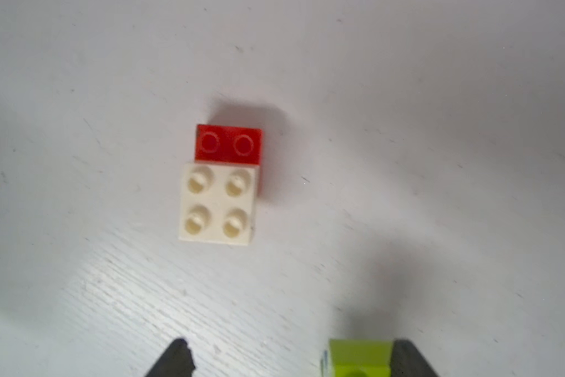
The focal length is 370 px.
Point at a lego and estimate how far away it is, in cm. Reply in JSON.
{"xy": [218, 189], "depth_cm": 15.6}
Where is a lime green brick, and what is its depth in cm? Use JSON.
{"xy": [358, 361], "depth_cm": 14.3}
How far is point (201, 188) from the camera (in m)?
0.154
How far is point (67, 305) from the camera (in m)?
0.197
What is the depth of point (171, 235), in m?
0.194
